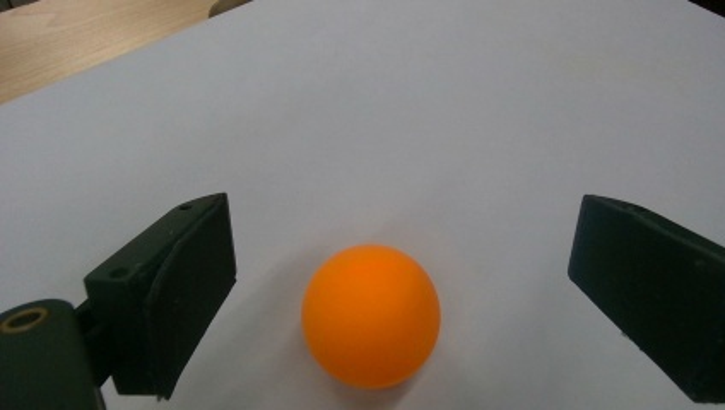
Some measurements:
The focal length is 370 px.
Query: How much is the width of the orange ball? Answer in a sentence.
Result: In reality, the orange ball is 3.9 cm wide.
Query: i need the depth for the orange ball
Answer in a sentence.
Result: The z-distance from the camera to the orange ball is 9.6 cm.
